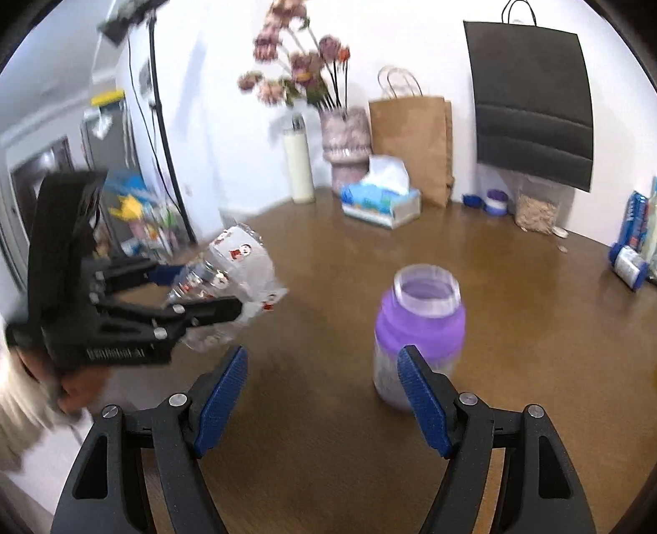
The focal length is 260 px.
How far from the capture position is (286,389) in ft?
0.661

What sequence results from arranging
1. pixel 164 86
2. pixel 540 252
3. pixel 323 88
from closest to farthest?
pixel 540 252 → pixel 323 88 → pixel 164 86

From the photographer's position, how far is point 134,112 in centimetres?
156.7

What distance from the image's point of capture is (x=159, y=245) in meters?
1.610

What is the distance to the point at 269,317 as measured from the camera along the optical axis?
286 mm

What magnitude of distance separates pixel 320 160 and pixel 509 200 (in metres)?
0.571

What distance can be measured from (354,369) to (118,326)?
0.188 meters

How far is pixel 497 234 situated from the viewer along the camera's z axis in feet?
1.345

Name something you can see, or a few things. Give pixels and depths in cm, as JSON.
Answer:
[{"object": "round wooden table", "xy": [536, 330], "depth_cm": 20.9}, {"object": "tissue box", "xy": [381, 201], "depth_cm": 45.0}, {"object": "cup", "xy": [240, 272], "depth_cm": 16.5}, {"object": "purple bottle", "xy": [419, 330], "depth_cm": 13.5}]

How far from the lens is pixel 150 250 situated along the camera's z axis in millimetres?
1761

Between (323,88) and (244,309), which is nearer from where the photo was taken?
(244,309)

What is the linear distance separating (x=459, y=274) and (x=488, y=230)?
0.626ft

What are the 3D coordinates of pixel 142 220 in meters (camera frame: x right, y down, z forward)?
(-1.537, -0.411, 1.696)

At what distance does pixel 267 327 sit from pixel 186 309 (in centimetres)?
14.3

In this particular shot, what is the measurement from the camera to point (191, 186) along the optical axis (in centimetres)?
141.2

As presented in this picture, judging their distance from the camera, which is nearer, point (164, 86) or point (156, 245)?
point (164, 86)

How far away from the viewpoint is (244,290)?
0.551 feet

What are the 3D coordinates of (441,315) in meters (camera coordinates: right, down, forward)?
(0.062, 0.026, 0.129)
